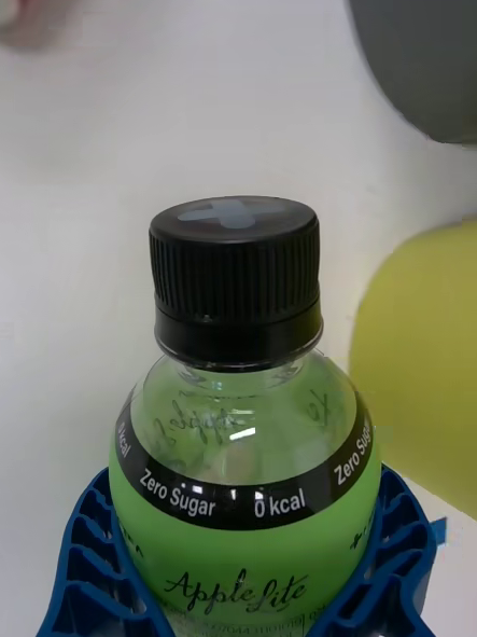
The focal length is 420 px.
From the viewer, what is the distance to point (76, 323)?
166 mm

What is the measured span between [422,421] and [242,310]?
0.144 m

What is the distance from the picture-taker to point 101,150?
165mm

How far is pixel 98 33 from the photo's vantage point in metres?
0.161

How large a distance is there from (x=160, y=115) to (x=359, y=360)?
6.02 inches

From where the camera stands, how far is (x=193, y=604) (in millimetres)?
93

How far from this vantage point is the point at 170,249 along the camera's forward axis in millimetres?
81

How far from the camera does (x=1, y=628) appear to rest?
0.534ft

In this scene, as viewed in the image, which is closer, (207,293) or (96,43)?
(207,293)

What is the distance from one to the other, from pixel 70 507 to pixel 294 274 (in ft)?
0.482

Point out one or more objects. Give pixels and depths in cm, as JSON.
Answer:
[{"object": "green bottle", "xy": [243, 484], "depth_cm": 8.5}]

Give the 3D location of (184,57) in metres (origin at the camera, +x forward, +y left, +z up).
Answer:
(0.177, 0.023, 0.109)

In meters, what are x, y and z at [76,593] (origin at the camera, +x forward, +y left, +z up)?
(0.090, 0.035, -0.059)

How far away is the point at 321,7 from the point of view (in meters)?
0.205

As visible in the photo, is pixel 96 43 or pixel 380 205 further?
pixel 380 205

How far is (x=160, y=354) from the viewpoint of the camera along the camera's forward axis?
18.3cm

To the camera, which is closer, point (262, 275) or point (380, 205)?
point (262, 275)

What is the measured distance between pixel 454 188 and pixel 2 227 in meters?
0.248
